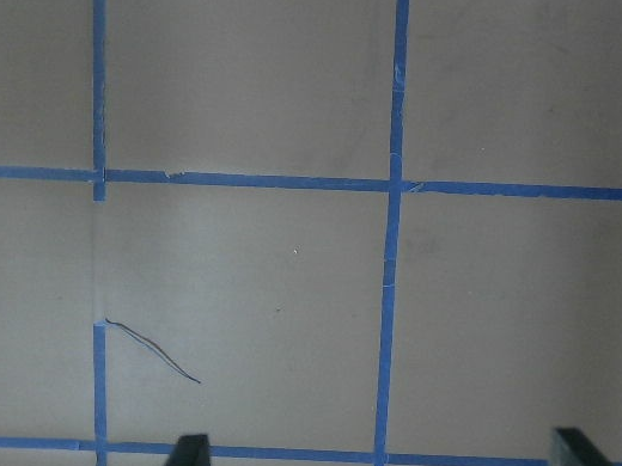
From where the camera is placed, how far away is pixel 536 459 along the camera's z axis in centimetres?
47.9

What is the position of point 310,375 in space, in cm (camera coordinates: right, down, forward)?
(0.0, 12.4, 48.1)

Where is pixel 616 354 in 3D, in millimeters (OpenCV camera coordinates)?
(263, 104, 465)

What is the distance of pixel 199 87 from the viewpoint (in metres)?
0.46

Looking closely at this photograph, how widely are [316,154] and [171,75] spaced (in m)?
0.13

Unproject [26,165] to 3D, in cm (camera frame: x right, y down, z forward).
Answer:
(-23.6, -5.6, 47.4)

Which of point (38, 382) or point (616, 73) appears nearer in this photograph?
point (616, 73)

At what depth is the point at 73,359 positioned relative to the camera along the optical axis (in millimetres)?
490

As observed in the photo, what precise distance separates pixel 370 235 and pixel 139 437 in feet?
0.89

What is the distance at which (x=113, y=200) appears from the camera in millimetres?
474

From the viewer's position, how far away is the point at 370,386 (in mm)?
479

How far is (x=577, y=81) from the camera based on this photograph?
17.48 inches

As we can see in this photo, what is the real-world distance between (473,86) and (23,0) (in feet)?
1.21

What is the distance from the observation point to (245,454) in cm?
49.1

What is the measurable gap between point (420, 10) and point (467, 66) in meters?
0.06

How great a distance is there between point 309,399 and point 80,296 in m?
0.21

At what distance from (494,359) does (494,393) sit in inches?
1.23

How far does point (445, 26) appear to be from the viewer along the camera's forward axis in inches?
17.52

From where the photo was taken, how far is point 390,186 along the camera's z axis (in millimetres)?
461

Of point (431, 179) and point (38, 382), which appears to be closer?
point (431, 179)
